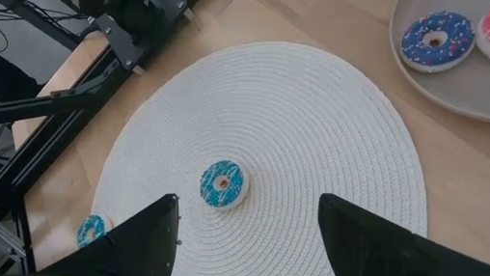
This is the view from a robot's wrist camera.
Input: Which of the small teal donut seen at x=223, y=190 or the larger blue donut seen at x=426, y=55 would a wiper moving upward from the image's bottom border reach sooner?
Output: the small teal donut
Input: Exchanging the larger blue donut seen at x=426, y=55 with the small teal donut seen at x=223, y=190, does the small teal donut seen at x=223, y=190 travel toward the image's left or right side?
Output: right
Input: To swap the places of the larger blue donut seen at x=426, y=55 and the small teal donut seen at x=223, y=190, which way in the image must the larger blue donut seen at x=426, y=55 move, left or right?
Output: left
